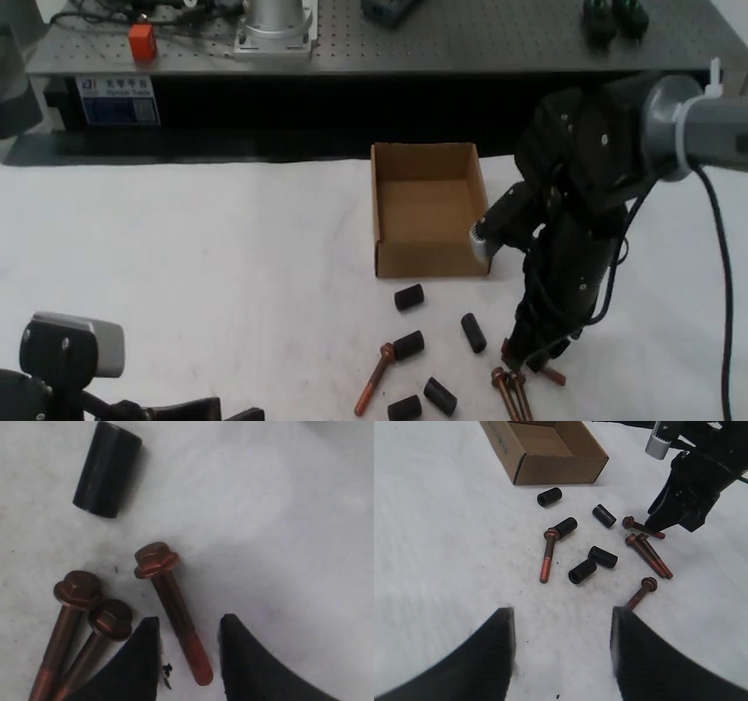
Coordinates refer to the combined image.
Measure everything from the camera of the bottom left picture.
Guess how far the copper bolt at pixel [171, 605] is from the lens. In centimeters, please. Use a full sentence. The camera's distance to the copper bolt at pixel [171, 605] comes out to 12.7 cm.
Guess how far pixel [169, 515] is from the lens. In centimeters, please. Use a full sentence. The camera's distance to pixel [169, 515] comes out to 12.8 cm.
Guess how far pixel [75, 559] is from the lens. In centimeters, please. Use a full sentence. The camera's distance to pixel [75, 559] comes out to 13.0 cm.
